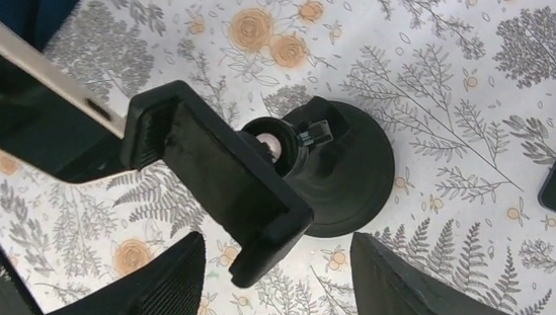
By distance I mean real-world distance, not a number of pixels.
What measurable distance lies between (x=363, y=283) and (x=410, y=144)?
0.252 m

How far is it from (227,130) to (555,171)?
28.3 cm

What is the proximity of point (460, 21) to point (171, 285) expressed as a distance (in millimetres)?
337

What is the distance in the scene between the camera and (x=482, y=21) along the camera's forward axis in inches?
13.82

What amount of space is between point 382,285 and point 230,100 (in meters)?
0.316

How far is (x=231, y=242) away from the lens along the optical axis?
1.269ft

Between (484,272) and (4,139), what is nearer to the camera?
(4,139)

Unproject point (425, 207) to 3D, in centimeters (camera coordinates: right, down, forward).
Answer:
(11.9, 4.0, 34.9)

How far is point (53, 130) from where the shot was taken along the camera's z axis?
9.18 inches

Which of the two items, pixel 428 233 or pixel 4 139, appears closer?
pixel 4 139

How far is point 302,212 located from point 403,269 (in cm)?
4.7

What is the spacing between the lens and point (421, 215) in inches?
13.76

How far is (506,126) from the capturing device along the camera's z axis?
0.340 metres

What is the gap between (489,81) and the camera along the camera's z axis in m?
0.346

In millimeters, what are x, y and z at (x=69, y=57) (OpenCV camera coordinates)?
(-207, -99, 442)

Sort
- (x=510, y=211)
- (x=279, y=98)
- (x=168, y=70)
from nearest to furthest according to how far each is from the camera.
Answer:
(x=510, y=211) < (x=279, y=98) < (x=168, y=70)

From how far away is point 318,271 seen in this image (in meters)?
0.365

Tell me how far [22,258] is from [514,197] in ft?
1.508

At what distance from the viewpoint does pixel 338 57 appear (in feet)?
1.235

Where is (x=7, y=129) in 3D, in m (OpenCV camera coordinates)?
(-0.141, -0.015, 0.228)

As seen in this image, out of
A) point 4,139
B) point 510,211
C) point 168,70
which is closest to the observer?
point 4,139

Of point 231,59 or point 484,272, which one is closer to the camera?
point 484,272

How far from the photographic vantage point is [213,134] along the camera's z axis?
0.503ft
